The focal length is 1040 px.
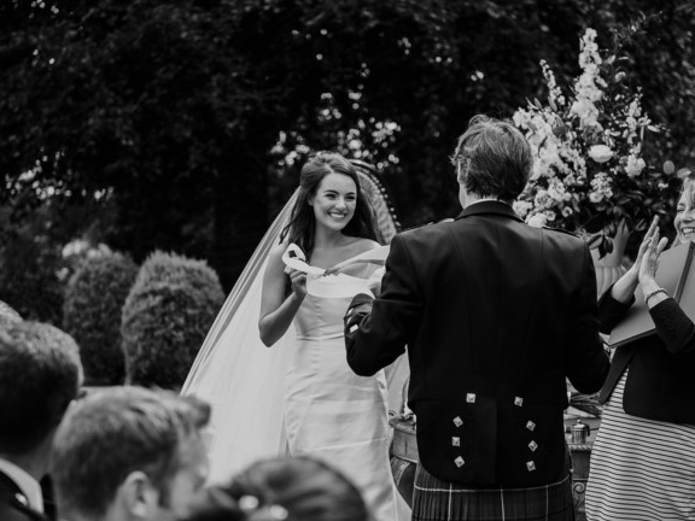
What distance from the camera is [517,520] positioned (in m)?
3.33

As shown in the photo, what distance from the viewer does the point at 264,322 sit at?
461cm

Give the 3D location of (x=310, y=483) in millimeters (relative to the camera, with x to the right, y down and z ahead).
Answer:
(-59, 356, 1667)

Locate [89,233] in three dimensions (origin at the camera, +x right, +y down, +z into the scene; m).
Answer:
(-4.67, -0.49, 18.94)

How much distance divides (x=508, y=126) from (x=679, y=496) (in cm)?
161

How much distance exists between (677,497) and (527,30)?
9.24 m

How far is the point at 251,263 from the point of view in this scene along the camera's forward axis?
215 inches

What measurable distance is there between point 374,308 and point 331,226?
4.98 ft

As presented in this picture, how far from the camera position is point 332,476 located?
1.70 m

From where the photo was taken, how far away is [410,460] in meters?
4.84

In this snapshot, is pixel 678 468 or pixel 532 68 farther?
pixel 532 68

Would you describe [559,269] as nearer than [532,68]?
Yes

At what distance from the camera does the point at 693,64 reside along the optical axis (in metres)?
14.0

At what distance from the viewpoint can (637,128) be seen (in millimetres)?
5202

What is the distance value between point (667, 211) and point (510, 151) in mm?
2025

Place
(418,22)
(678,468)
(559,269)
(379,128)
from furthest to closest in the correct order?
(379,128)
(418,22)
(678,468)
(559,269)

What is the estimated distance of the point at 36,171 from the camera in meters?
13.9

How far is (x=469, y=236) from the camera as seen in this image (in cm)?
327

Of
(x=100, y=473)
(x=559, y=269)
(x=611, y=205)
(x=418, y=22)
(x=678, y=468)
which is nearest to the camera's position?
(x=100, y=473)

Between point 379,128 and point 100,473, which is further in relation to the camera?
point 379,128

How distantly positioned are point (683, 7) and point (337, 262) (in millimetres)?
3733

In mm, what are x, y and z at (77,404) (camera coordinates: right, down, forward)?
(-553, 296, 2141)

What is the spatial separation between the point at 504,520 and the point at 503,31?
9.63 m
